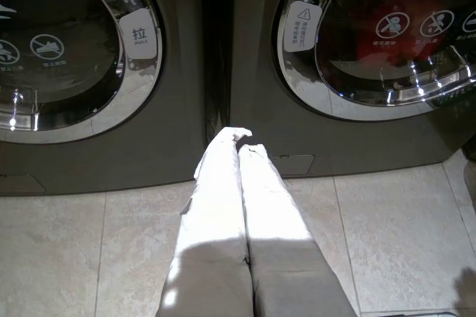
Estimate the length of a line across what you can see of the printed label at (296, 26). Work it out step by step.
Real span ≈ 5.6 cm
Endpoints: (284, 24), (316, 31)
Span in pixels = sqrt((316 - 284)^2 + (31 - 24)^2) = 33 px
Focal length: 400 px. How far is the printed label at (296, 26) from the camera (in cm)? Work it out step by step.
Distance = focal length * real span / span in pixels = 400 * 5.6 / 33 = 67.9 cm
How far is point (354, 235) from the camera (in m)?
1.088
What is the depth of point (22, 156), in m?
0.956
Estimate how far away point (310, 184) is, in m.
1.169
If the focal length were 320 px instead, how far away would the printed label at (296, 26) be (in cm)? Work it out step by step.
Distance = focal length * real span / span in pixels = 320 * 5.6 / 33 = 54.3 cm
